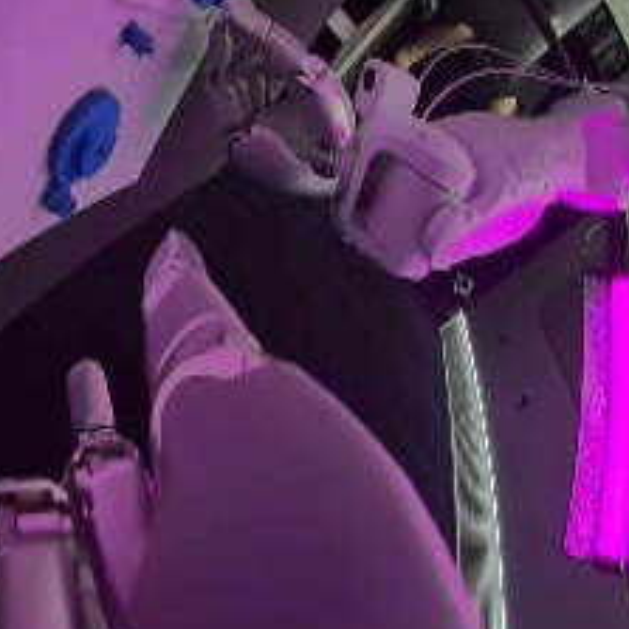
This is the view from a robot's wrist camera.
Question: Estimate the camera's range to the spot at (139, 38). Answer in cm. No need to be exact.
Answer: 21 cm

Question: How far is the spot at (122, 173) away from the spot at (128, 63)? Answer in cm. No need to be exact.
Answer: 14 cm

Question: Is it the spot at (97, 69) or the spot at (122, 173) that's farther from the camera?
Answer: the spot at (122, 173)

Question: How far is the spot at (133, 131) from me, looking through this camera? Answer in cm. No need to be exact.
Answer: 31 cm

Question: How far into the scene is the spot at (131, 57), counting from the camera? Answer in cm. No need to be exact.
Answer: 23 cm

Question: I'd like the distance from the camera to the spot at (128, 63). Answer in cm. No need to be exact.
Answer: 23 cm

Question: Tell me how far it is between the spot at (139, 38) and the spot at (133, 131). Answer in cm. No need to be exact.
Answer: 11 cm

